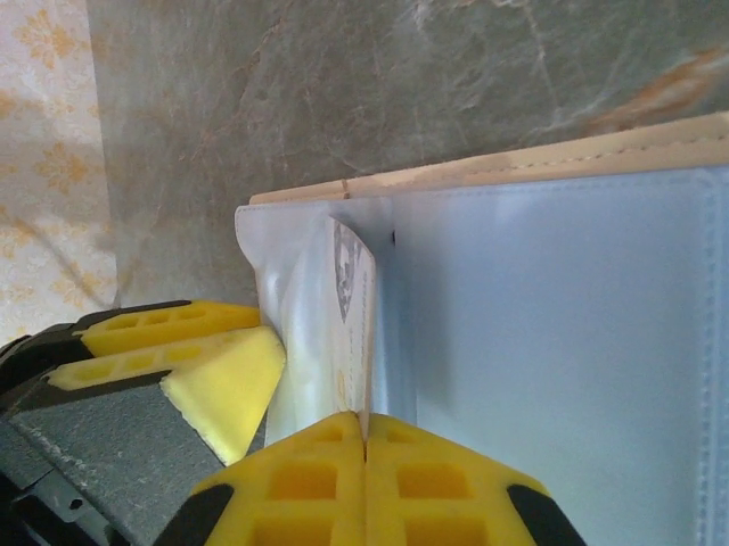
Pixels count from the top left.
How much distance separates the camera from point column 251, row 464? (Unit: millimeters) Roughly 70 millimeters.
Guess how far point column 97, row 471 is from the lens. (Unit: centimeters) Roughly 11.4 centimeters.
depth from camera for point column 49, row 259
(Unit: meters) Roughly 0.530 meters.
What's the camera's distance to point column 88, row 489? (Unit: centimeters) Roughly 11.4 centimeters.
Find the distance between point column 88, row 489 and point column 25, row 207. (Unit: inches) Roughly 20.6 inches.
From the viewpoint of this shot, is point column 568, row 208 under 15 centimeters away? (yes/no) Yes.
